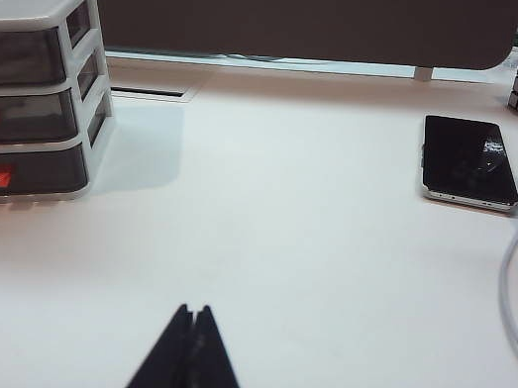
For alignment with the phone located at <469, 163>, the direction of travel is right.
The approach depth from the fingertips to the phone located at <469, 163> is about 29 cm.
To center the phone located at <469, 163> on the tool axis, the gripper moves 22 cm right and 15 cm down.
